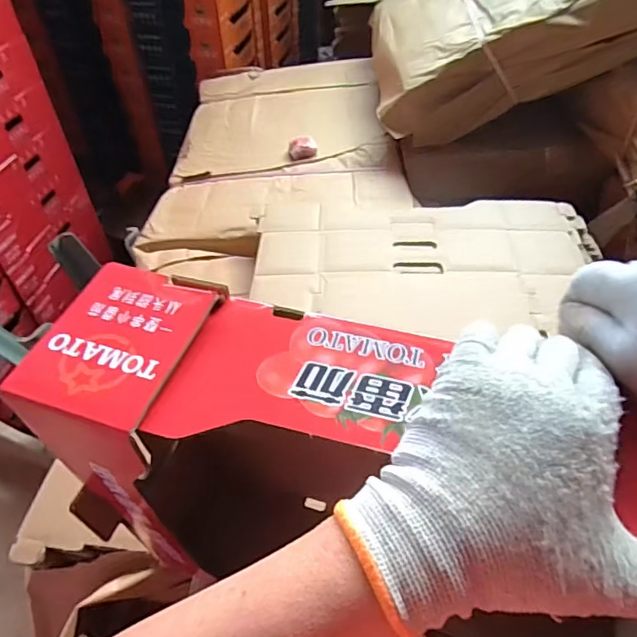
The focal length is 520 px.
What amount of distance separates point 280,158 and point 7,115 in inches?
24.89

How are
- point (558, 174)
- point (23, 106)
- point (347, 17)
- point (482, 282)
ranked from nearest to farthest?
point (482, 282) < point (558, 174) < point (23, 106) < point (347, 17)

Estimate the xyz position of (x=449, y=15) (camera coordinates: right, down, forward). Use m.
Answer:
(0.262, -0.608, 1.041)

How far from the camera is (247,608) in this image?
0.628ft

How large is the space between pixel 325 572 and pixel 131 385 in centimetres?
13.6

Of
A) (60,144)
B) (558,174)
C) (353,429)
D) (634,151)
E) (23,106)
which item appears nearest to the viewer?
(353,429)

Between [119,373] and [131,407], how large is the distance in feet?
0.076

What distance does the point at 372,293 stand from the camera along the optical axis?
70.7cm

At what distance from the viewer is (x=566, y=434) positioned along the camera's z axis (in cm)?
19.5

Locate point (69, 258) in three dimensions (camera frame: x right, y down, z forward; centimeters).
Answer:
(-63.1, -15.2, 131.4)

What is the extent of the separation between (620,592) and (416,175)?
38.04 inches

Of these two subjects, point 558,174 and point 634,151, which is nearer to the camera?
point 634,151

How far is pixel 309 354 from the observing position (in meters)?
0.278

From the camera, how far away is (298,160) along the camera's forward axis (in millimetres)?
1053

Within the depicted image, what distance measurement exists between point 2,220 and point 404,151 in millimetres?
911

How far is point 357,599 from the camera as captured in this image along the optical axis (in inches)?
7.08

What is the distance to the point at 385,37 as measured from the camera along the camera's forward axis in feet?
3.706

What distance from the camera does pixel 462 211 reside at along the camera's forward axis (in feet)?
2.720

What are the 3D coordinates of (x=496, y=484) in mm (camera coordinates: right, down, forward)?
(65, 61, 191)

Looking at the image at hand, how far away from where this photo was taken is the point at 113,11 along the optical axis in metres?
1.506

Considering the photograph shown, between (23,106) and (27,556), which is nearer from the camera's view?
(27,556)

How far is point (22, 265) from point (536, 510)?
135.2 centimetres

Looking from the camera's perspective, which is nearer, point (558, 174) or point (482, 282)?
point (482, 282)
